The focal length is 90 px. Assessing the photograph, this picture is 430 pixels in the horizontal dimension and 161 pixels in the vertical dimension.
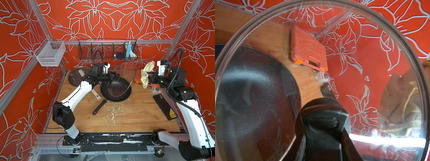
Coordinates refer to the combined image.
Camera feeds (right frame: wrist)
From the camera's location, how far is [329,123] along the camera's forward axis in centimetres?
7.9

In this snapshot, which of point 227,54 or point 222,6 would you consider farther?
point 222,6

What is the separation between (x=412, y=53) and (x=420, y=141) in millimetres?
124

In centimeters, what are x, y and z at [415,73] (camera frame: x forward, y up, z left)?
(12.8, 0.9, -13.4)

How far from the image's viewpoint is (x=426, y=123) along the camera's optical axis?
5.08 inches

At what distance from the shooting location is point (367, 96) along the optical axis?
64.3 centimetres

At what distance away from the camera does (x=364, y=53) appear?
0.60 m

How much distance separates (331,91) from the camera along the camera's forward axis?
2.164 feet

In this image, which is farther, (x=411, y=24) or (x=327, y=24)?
(x=327, y=24)

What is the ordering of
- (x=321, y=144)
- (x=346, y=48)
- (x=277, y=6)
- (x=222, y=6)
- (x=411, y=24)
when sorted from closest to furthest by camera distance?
(x=321, y=144)
(x=277, y=6)
(x=222, y=6)
(x=411, y=24)
(x=346, y=48)

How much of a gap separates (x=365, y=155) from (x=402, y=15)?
0.74m

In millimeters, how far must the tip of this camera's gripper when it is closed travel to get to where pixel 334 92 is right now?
712

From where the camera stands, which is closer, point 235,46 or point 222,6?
point 235,46

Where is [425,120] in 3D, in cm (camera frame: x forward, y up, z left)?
(12.9, -5.4, -14.9)

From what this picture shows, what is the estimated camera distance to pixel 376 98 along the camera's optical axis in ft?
2.01

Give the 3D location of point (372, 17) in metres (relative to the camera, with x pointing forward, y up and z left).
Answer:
(0.120, 0.081, -0.068)

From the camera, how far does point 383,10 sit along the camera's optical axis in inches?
19.74

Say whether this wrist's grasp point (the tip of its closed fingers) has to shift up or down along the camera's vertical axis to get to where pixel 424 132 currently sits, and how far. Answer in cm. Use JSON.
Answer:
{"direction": "down", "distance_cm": 2.2}

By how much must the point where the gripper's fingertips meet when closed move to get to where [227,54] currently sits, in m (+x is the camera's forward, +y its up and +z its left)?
(0.024, 0.080, 0.128)

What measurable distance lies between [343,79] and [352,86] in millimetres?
90

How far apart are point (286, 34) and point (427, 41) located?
28.61 inches

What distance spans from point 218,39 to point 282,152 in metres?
0.37

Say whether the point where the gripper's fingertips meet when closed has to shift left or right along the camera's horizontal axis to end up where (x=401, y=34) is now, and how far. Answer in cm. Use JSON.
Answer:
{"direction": "right", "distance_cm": 10.5}

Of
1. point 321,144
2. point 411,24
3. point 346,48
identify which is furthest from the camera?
point 346,48

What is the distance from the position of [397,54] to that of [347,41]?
31.3 cm

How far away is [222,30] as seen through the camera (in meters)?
0.29

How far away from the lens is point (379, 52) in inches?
21.73
